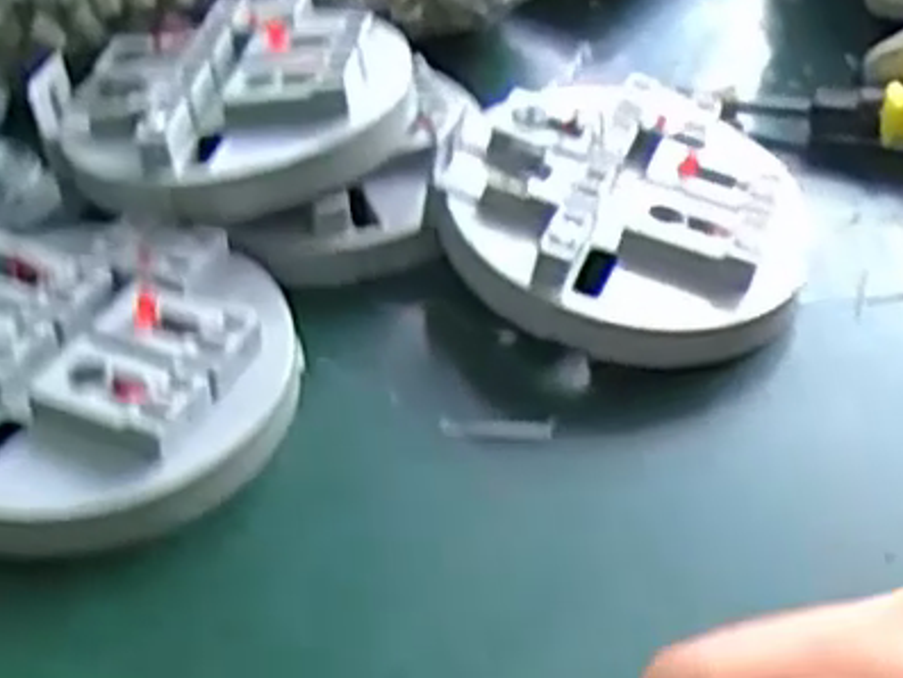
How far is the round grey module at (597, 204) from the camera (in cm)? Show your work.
Opposite edges: (433, 221), (804, 221)
True size ≈ 10.3 cm
Size in the image = 804 − 433 = 371 px
Focal length ≈ 1380 px
Depth = focal length × true size / size in the image = 1380 × 10.3 / 371 = 38.3 cm
